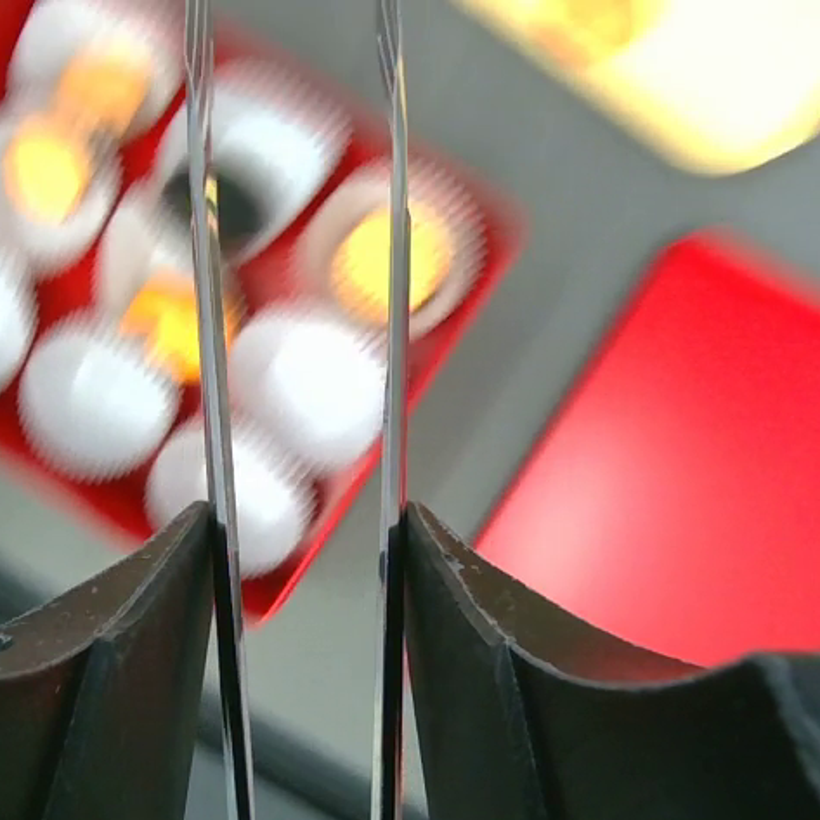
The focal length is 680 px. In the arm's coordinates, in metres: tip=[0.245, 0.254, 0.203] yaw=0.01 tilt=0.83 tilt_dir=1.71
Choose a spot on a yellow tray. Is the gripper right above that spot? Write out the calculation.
Yellow tray: pixel (727, 85)
Spot straight below the gripper: (361, 447)
Error right in the picture ≈ 0.159 m
Error up in the picture ≈ 0.160 m
Picture right, in the arm's axes = (cos(yaw), sin(yaw)) = (cos(0.01), sin(0.01)) = (1.000, 0.010)
Picture up, in the arm's axes = (-sin(yaw), cos(yaw)) = (-0.010, 1.000)
Move = error right × picture right + error up × picture up = 0.159 × (1.000, 0.010) + 0.160 × (-0.010, 1.000) = (0.157, 0.162) m
Goal = tip + move = (0.245, 0.254) + (0.157, 0.162) = (0.402, 0.416) m
Distance to move = √(0.157² + 0.162²) = 0.226 m
Lined up (within 0.02 m)? 0.226 ≥ 0.02, so no
